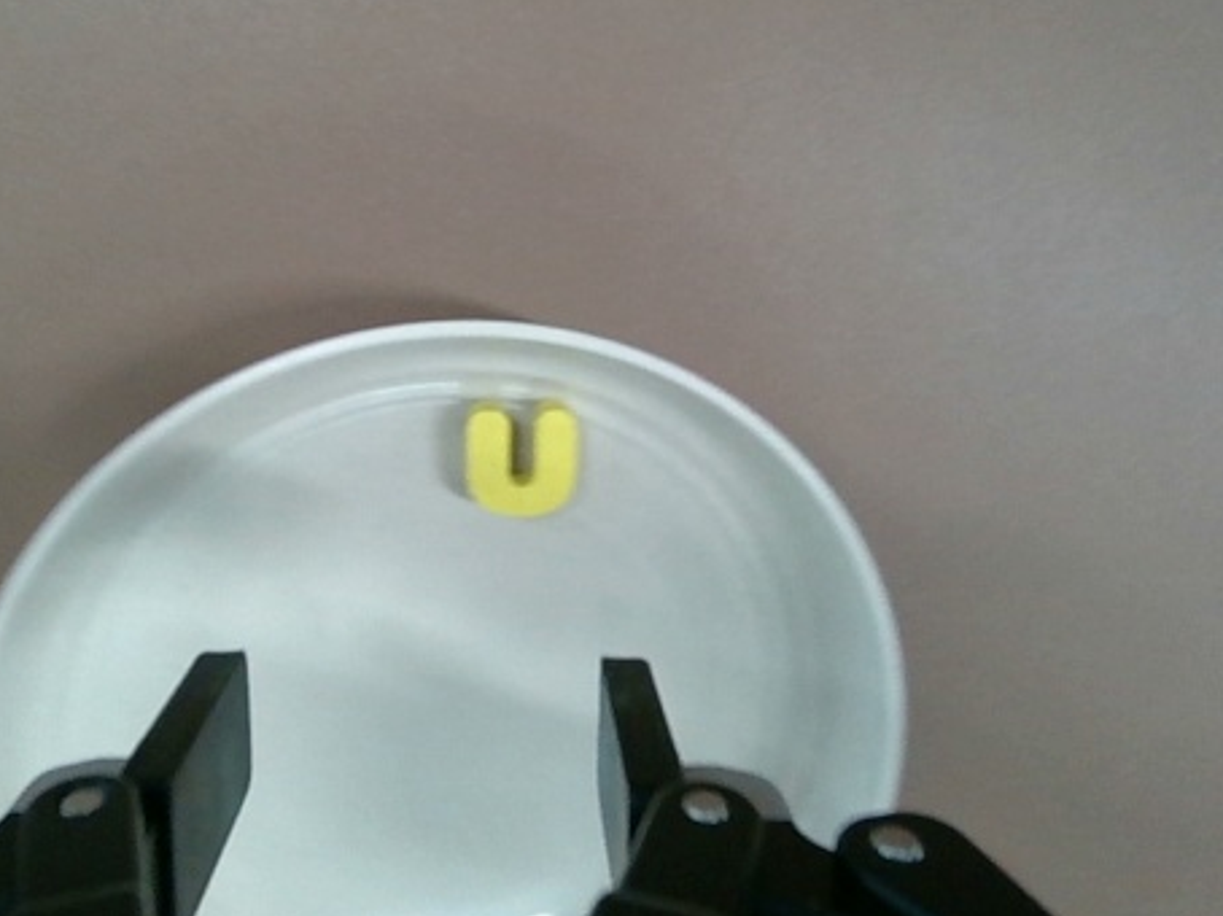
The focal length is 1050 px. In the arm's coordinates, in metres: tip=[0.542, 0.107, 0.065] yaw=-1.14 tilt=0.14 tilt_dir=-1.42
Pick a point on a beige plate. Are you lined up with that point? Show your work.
Beige plate: at (817, 569)
Where the gripper would land: (404, 559)
Gap right in the picture ≈ 0.090 m
Gap up in the picture ≈ -0.004 m
Picture right, in the arm's axes = (cos(yaw), sin(yaw)) = (cos(-1.14), sin(-1.14)) = (0.418, -0.909)
Picture up, in the arm's axes = (-sin(yaw), cos(yaw)) = (0.909, 0.418)
Move = gap right × picture right + gap up × picture up = 0.090 × (0.418, -0.909) + (-0.004) × (0.909, 0.418) = (0.034, -0.083) m
New position = tip + move = (0.542, 0.107) + (0.034, -0.083) = (0.576, 0.024) m
Distance to move = √(0.034² + (-0.083)²) = 0.090 m
Lined up (within 0.02 m)? 0.090 ≥ 0.02, so no
